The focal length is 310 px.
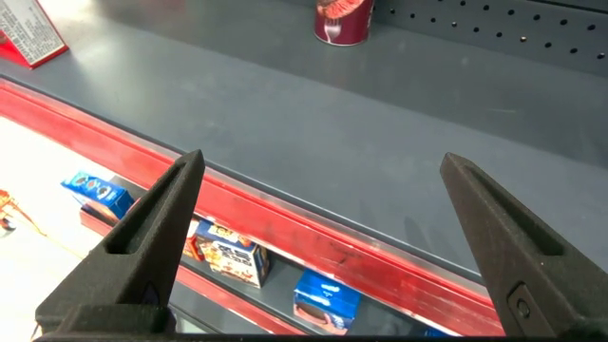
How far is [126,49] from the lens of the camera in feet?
1.183

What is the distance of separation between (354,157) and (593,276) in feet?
0.704

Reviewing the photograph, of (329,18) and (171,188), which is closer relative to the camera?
(171,188)

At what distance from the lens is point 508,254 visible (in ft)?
0.272

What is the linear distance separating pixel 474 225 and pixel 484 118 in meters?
0.270

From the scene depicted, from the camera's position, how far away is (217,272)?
588mm

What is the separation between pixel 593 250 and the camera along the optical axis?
0.239m

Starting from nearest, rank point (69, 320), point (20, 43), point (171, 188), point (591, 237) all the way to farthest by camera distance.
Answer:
point (69, 320) → point (171, 188) → point (591, 237) → point (20, 43)

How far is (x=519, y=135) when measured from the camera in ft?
1.021

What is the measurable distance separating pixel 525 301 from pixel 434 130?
0.254 metres

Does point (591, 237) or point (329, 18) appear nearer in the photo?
point (591, 237)

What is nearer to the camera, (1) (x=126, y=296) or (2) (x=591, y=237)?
(1) (x=126, y=296)

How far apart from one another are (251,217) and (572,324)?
0.234 meters

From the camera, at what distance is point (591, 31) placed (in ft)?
1.107

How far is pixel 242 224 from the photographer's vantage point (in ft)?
0.935

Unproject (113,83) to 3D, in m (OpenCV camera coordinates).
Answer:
(-0.199, -0.091, 0.323)

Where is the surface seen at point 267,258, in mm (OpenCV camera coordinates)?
(-62, 157, 544)

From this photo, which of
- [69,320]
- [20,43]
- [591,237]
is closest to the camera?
[69,320]

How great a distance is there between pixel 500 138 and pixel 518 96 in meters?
0.081

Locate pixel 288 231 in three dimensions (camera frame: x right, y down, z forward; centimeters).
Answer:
(-1.2, 5.3, 26.6)

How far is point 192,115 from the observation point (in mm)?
299

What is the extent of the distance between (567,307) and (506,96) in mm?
351

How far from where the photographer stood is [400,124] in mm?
309
